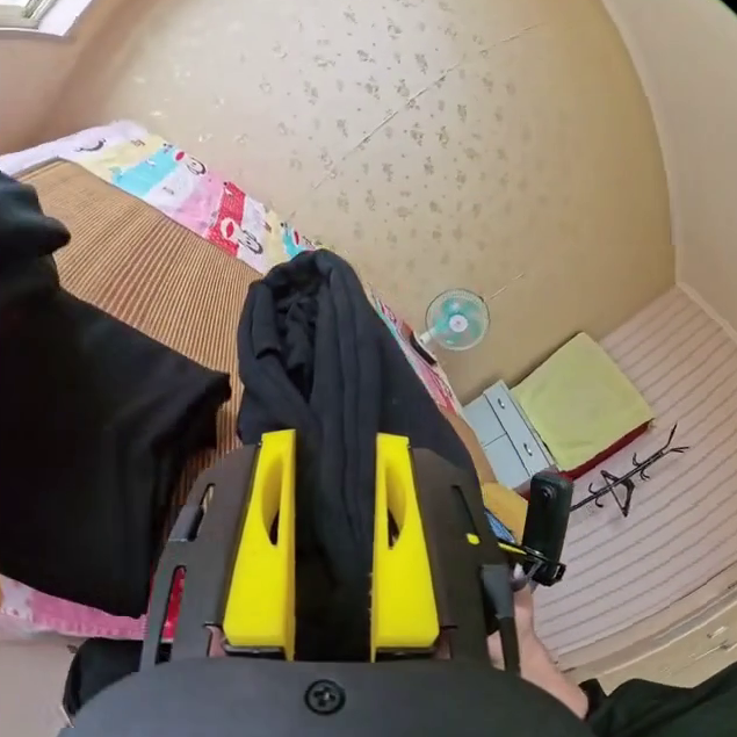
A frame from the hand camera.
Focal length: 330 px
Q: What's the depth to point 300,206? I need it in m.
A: Close to 1.38 meters.
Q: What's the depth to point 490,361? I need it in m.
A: Close to 2.38 meters.
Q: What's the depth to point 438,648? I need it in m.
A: Close to 0.05 meters.
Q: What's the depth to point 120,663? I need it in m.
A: Close to 0.17 meters.
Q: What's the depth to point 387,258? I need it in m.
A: Close to 1.69 meters.
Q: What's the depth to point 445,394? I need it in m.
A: Close to 1.68 meters.
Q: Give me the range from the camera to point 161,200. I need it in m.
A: 0.71 meters.
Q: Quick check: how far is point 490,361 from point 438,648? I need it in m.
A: They're about 2.50 meters apart.
